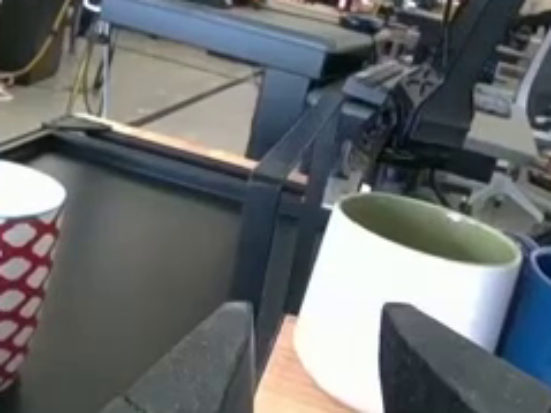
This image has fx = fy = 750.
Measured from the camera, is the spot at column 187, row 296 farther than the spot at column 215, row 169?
no
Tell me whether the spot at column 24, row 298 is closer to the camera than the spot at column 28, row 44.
yes
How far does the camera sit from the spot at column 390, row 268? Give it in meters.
0.343 m
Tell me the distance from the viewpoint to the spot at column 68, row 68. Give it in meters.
4.425 m
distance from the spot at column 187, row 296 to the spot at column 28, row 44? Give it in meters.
3.823 m
